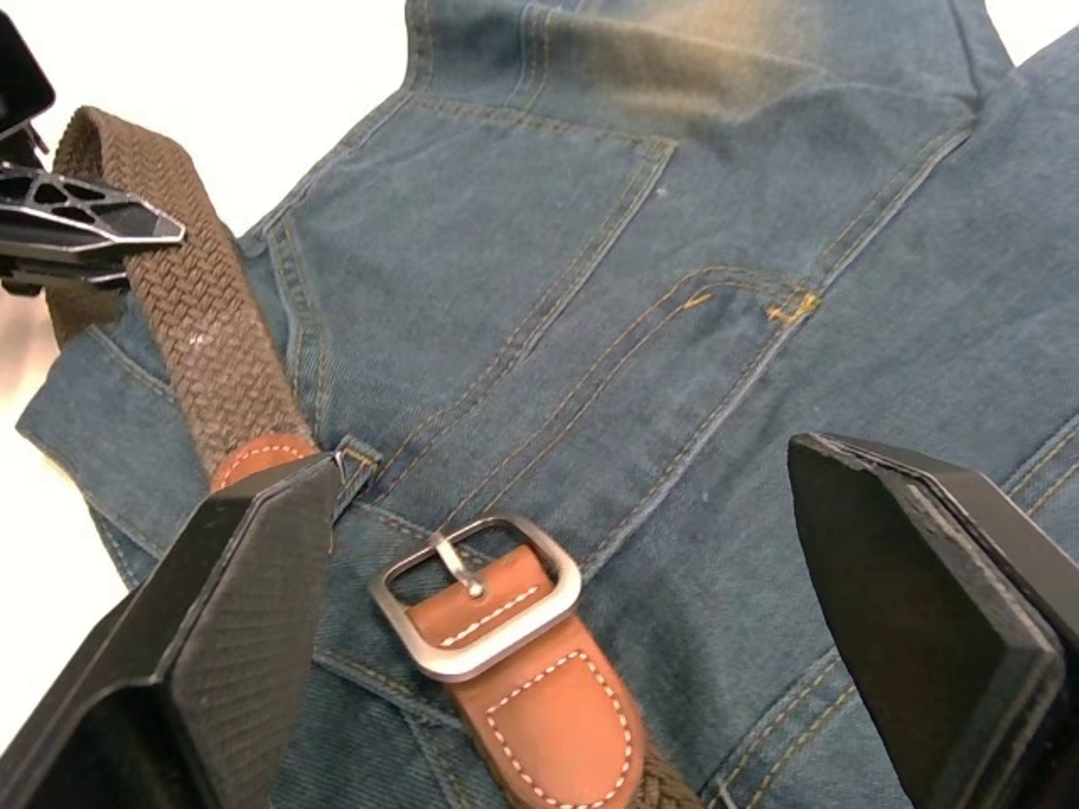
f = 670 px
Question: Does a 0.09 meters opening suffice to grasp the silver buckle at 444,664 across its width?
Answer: Yep

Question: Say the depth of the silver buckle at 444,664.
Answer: 15.2 centimeters

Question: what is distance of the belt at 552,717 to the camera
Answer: 15.0 centimeters

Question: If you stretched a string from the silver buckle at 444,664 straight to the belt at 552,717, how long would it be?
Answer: 2.7 centimeters

